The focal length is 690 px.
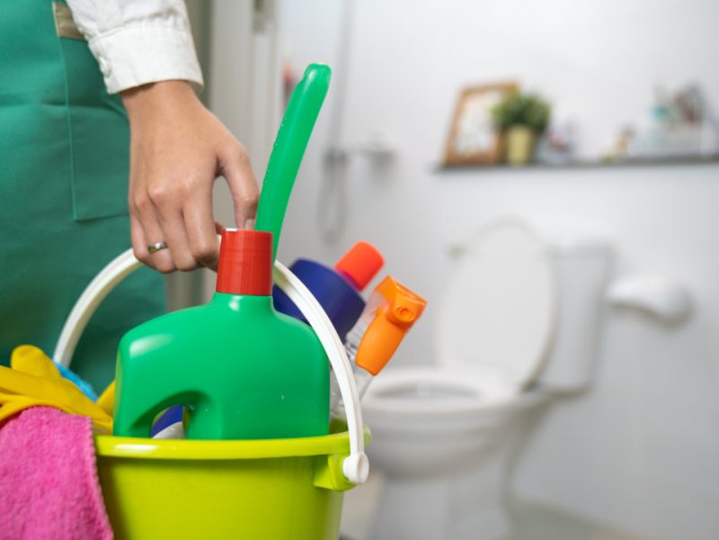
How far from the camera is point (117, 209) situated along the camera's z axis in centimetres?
68

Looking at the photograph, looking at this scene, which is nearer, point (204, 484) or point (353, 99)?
point (204, 484)

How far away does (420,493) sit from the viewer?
1.53 meters

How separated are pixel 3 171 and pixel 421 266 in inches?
63.4

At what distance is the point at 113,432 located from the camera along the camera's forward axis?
1.32 feet

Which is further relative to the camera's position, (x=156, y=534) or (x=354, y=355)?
(x=354, y=355)

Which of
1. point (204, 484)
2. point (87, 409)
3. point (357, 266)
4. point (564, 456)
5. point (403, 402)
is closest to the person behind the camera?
point (204, 484)

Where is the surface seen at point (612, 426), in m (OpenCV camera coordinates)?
(0.63, 0.39, 1.72)

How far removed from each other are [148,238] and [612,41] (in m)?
1.53

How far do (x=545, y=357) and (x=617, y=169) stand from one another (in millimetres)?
488

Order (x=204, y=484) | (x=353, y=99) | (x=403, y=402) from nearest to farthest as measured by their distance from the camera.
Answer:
(x=204, y=484) < (x=403, y=402) < (x=353, y=99)

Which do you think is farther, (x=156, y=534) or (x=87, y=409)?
(x=87, y=409)

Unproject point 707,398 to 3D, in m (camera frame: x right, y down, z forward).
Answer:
(0.79, 0.29, 1.56)

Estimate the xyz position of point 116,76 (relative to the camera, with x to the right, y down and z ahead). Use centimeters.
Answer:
(-20, -16, 56)

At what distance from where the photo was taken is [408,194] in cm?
215

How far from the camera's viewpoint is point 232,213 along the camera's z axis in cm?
101

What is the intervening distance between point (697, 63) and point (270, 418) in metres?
1.53

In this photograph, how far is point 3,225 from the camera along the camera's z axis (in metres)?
0.57

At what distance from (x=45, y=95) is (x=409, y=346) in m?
1.66

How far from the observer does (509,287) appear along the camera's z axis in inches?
66.5

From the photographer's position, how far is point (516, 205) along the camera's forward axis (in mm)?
1853

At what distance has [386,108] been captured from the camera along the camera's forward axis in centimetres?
222

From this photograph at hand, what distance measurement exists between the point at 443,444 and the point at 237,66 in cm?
85
